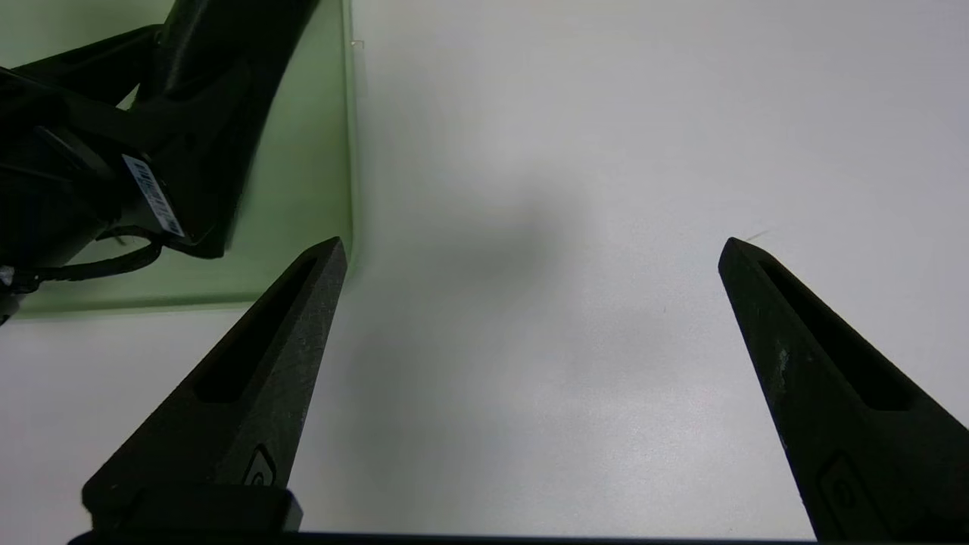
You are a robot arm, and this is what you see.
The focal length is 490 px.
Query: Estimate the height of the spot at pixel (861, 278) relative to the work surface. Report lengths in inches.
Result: About 0.0 inches.
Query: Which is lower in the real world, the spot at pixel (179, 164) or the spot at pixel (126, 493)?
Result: The spot at pixel (179, 164).
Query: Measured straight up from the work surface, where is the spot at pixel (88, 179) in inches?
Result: About 3.2 inches.
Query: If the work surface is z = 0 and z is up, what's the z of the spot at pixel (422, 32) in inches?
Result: About 0.0 inches.
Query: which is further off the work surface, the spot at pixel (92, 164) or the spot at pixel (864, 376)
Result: The spot at pixel (864, 376).
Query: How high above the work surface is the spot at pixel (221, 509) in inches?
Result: About 8.0 inches.
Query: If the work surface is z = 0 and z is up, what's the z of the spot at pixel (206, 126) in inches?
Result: About 1.9 inches.
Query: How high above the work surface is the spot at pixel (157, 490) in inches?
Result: About 7.9 inches.
